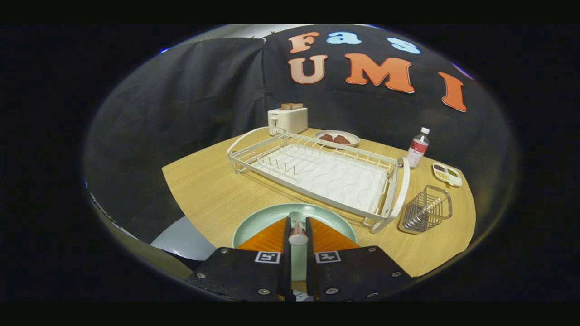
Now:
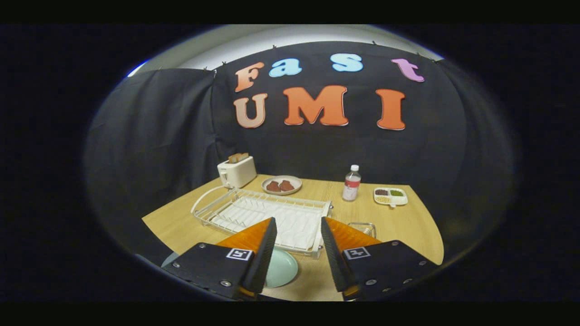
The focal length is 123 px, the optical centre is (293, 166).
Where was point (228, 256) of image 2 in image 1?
on the gripper
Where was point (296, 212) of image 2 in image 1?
[355, 168]
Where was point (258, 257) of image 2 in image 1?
on the gripper
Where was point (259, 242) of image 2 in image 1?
on the gripper
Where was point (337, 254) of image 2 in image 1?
on the gripper
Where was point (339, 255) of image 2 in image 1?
on the gripper
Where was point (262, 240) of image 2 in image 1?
on the gripper
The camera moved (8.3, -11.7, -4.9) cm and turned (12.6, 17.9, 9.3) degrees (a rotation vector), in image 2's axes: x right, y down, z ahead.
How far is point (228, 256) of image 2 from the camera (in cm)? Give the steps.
Match in image 1: it moves with the camera, so can't triangulate
Depth by eye ≈ 6.2 cm
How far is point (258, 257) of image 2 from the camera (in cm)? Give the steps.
Match in image 1: it moves with the camera, so can't triangulate
Depth by eye ≈ 7.2 cm
